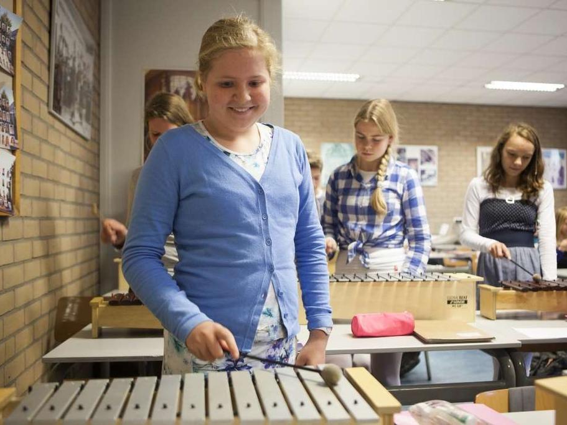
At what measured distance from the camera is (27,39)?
2322mm

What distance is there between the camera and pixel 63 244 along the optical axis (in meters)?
2.91

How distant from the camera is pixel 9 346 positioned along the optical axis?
2070mm

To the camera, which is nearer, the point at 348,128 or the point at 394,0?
the point at 394,0

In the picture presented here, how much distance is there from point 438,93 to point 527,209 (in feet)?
21.4

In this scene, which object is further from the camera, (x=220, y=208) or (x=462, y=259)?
(x=462, y=259)

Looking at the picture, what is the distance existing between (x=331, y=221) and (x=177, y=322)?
1867 millimetres

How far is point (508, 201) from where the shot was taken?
9.84 ft

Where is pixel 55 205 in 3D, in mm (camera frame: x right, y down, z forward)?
(-1228, -40, 2738)

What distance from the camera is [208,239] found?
4.35 feet

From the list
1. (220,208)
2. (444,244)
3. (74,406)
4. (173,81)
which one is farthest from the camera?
(444,244)

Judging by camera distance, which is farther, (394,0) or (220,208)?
(394,0)

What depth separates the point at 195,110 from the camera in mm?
4326

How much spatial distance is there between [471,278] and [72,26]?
2.73 metres

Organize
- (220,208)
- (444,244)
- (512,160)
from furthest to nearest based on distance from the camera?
(444,244), (512,160), (220,208)

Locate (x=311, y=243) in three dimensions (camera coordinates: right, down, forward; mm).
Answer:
(86, 95, 1554)

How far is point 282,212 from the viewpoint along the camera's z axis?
55.6 inches

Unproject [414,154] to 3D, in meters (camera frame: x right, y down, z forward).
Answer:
(2.49, -1.12, 9.66)

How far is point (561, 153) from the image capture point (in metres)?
10.2

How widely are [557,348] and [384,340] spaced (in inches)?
44.1

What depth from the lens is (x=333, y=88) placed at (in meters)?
8.71

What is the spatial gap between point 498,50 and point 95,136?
5.31 metres

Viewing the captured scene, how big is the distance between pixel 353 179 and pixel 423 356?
286 cm
